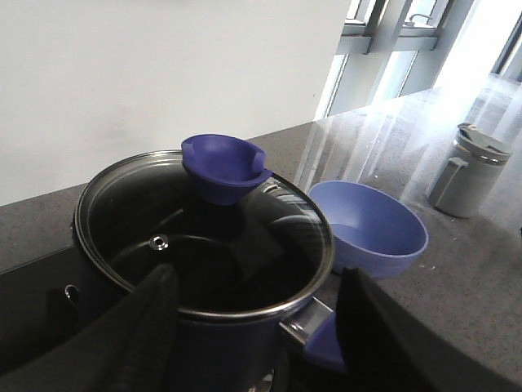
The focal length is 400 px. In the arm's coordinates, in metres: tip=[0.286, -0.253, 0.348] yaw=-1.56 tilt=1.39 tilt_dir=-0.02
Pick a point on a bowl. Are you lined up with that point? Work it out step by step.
Bowl: at (379, 236)
Where the gripper would land if it went straight down: below the picture
Error right in the picture ≈ 0.208 m
Error up in the picture ≈ 0.338 m
Picture right, in the arm's axes = (cos(yaw), sin(yaw)) = (cos(-1.56), sin(-1.56)) = (0.011, -1.000)
Picture up, in the arm's axes = (-sin(yaw), cos(yaw)) = (1.000, 0.011)
Move = error right * picture right + error up * picture up = 0.208 * (0.011, -1.000) + 0.338 * (1.000, 0.011) = (0.340, -0.204) m
New position = tip + move = (0.286, -0.253) + (0.340, -0.204) = (0.626, -0.457) m
Distance to move = sqrt(0.340^2 + (-0.204)^2) = 0.397 m
Lined up (within 0.02 m)? 0.397 >= 0.02, so no
